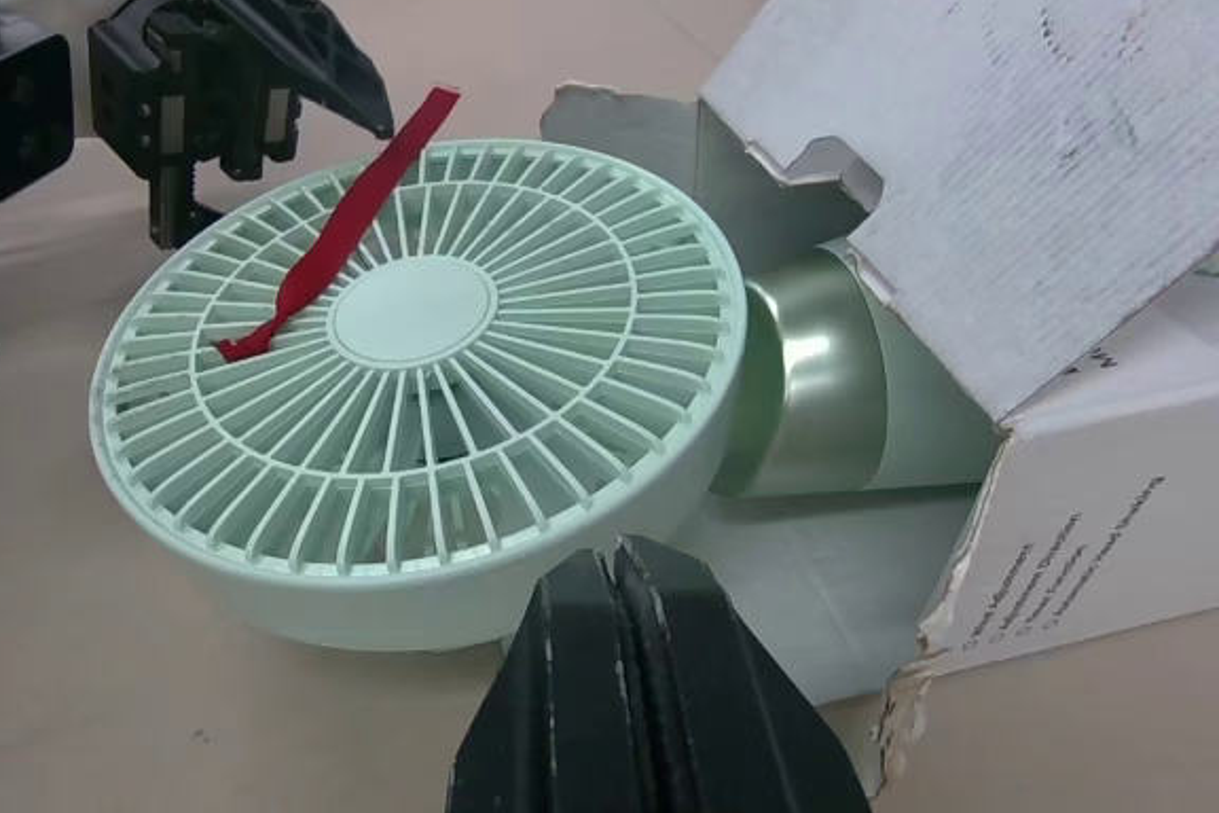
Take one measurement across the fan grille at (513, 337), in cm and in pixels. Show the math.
Real span ~ 12.7 cm
Edges: (94, 438), (740, 283)
Span in pixels = sqrt((740 - 94)**2 + (438 - 283)**2) = 664 px
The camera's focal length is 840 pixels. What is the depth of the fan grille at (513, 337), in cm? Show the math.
Distance from the camera = focal length * real span / span in pixels = 840 * 12.7 / 664 = 16.1 cm
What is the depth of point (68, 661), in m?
0.21
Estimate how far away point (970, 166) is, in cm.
14.1
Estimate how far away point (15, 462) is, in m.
0.26
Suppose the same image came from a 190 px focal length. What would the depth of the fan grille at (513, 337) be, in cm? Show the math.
Distance from the camera = focal length * real span / span in pixels = 190 * 12.7 / 664 = 3.6 cm
